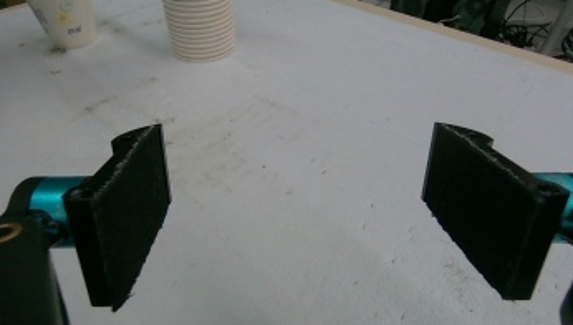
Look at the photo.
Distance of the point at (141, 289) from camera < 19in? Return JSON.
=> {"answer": true}
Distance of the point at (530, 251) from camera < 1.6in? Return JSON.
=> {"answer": false}
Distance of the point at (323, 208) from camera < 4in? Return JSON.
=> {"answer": false}
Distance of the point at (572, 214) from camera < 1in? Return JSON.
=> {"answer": false}
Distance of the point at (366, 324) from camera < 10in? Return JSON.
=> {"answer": true}
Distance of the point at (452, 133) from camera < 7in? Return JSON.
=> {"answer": true}
